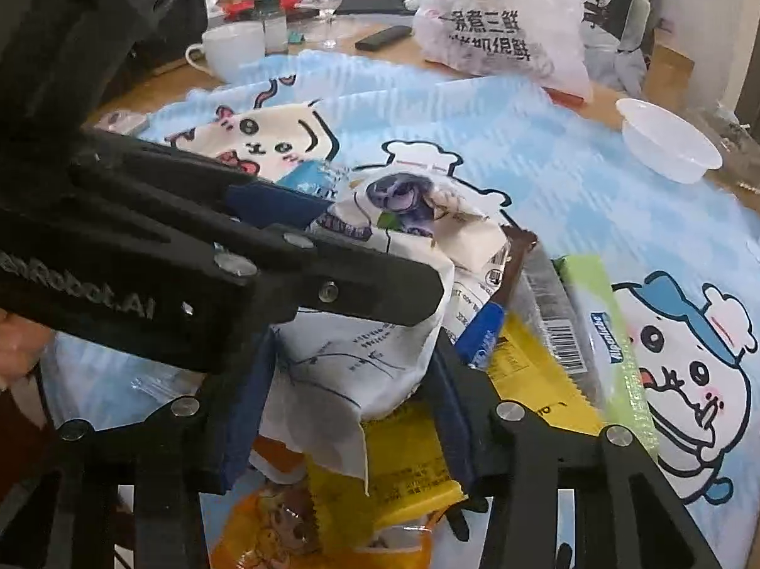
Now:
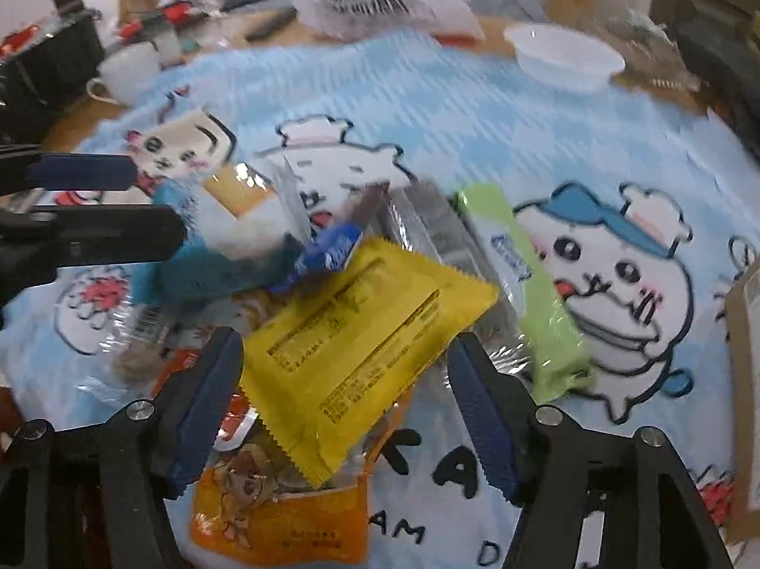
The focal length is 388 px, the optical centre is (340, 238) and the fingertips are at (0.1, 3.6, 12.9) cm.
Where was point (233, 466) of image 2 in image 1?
[284, 501]
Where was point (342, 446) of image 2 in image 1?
[413, 511]
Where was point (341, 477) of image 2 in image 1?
[396, 533]
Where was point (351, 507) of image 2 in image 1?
out of view
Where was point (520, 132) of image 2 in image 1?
[621, 208]
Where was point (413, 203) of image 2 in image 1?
[520, 259]
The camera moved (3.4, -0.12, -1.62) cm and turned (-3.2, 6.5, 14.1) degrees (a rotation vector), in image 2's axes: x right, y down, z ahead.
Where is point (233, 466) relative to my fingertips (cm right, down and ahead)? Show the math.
In image 1: (284, 501)
Lens distortion: too large to triangulate
Depth by eye ≈ 13.6 cm
Right of the camera ≈ -4.4 cm
Down from the camera ≈ 9.5 cm
From the fingertips = (right, down, depth) - fingertips = (-4.4, 9.5, 13.6) - (0.1, 3.6, 12.9) = (-4.5, 5.9, 0.7) cm
Between the fingers? no
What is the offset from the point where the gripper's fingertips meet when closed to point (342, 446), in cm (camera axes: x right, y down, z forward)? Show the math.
In image 1: (413, 511)
Lens distortion: too large to triangulate
Depth by eye ≈ 11.9 cm
Right of the camera ≈ 0.1 cm
Down from the camera ≈ 7.1 cm
From the fingertips = (right, down, depth) - fingertips = (0.1, 7.1, 11.9) - (0.1, 3.6, 12.9) = (0.0, 3.5, -1.0) cm
Between the fingers? no
